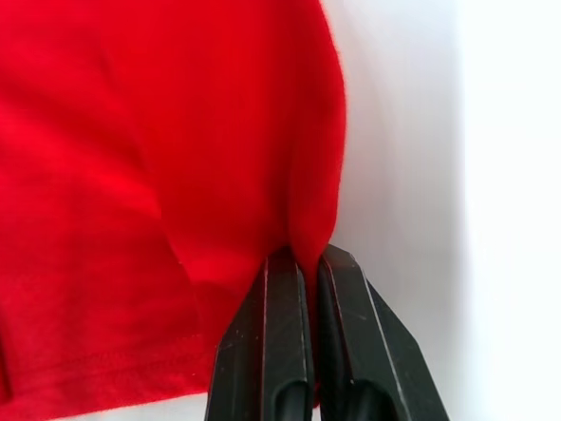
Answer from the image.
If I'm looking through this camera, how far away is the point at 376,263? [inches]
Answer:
Approximately 3.6 inches.
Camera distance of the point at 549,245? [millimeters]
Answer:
Depth: 82 millimeters.
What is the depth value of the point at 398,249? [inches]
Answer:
The point at 398,249 sits about 3.6 inches away.
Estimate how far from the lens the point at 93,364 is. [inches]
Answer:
It's 4.4 inches away.
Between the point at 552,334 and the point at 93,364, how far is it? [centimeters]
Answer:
Best guess: 12.2 centimeters.
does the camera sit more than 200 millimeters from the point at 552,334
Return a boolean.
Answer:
false
